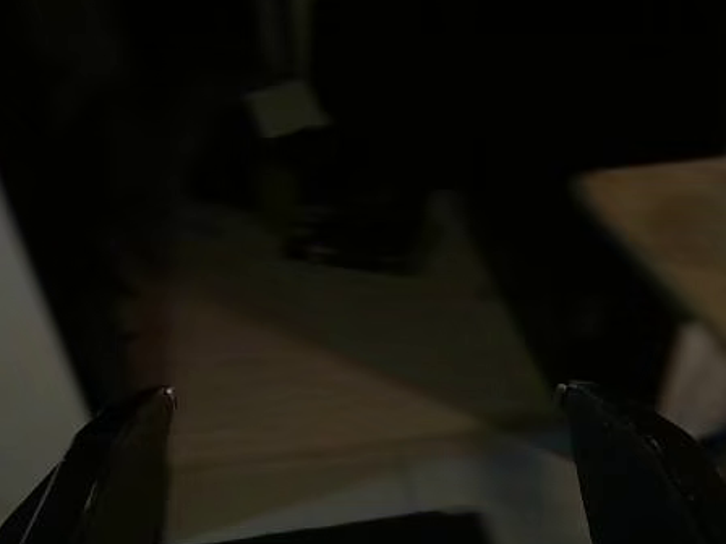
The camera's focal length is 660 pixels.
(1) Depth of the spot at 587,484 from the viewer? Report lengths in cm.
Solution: 10.2cm
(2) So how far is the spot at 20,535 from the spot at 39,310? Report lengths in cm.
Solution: 79.5cm
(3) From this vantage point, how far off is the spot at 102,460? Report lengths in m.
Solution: 0.080m
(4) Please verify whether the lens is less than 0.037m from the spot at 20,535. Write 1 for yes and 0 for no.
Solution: 0
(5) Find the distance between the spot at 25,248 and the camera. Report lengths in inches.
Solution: 29.2in
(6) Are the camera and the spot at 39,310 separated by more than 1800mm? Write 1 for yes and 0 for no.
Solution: 0
